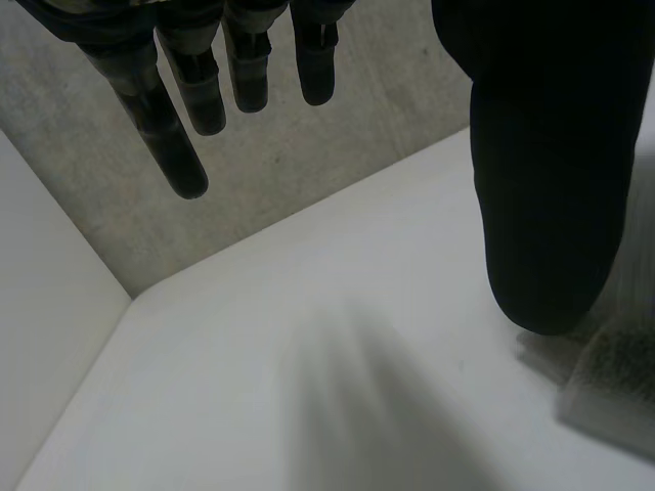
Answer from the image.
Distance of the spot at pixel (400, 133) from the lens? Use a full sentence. The estimated depth of the spot at pixel (400, 133) from the camera is 28.5 in.
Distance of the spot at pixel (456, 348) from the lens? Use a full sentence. The estimated depth of the spot at pixel (456, 348) from the camera is 10.9 in.
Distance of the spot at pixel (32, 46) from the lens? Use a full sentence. The estimated depth of the spot at pixel (32, 46) from the camera is 23.3 in.
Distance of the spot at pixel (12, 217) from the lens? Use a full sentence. The estimated depth of the spot at pixel (12, 217) from the camera is 21.5 in.
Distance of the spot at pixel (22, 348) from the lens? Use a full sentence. The estimated depth of the spot at pixel (22, 348) from the camera is 17.8 in.
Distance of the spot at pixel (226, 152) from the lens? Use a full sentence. The estimated depth of the spot at pixel (226, 152) from the camera is 27.1 in.
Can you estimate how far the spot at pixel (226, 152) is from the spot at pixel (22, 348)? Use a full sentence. The spot at pixel (226, 152) lies at a distance from the spot at pixel (22, 348) of about 15.9 in.
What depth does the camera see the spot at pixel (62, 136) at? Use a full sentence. In camera coordinates, the spot at pixel (62, 136) has a depth of 25.2 in.
